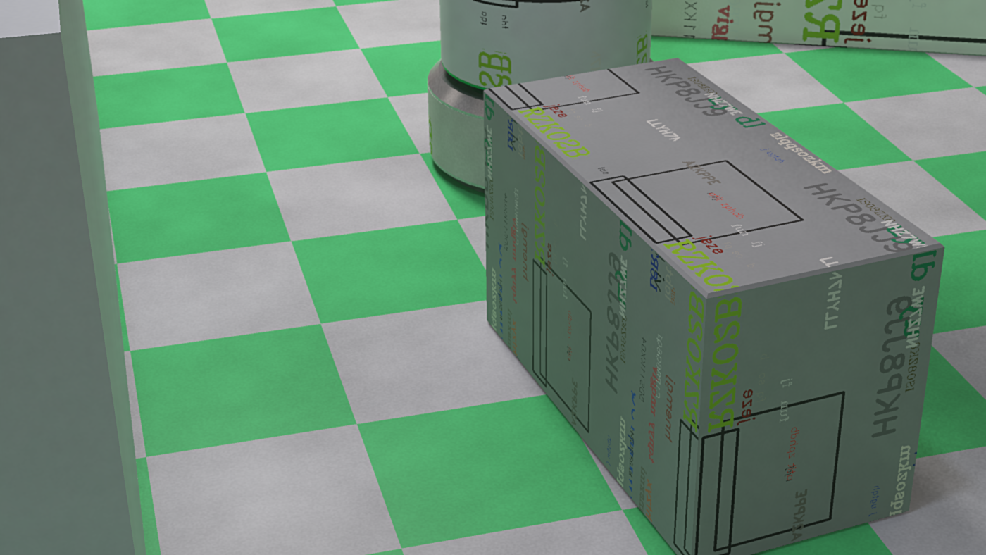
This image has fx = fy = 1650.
[request] The box at (x=708, y=305) is how far from the camera?
Options: 35.8cm | 21.6cm
[reply] 35.8cm
[request] Is the spot at pixel (x=934, y=287) less than 48cm away from where the picture was taken?
Options: Yes | No
[reply] Yes
[request] Relative to the camera, is the spot at pixel (x=230, y=216) farther off than the spot at pixel (x=744, y=132)?
Options: Yes | No
[reply] Yes
[request] quick q: the spot at pixel (x=17, y=394) farther from cam than the spot at pixel (x=586, y=213)?
Options: Yes | No
[reply] No
